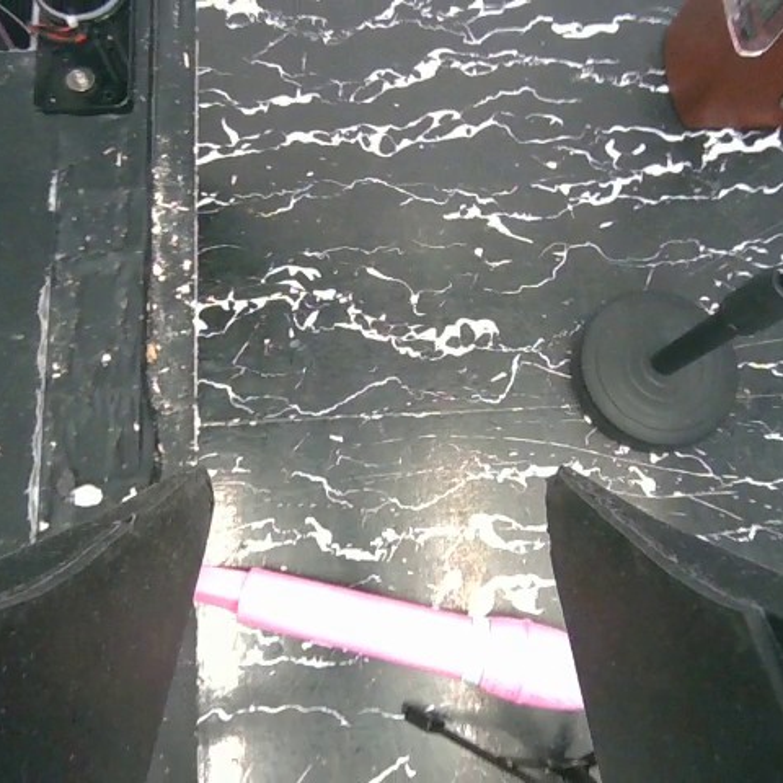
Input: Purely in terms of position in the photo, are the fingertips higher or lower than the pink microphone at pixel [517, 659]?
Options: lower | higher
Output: higher
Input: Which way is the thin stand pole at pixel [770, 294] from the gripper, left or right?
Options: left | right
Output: right
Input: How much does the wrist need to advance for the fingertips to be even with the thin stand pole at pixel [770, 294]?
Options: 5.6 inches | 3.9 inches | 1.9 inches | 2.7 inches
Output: 5.6 inches
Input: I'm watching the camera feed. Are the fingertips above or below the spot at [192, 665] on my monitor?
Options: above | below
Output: above
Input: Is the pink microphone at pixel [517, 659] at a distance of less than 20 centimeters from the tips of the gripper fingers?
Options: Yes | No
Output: No
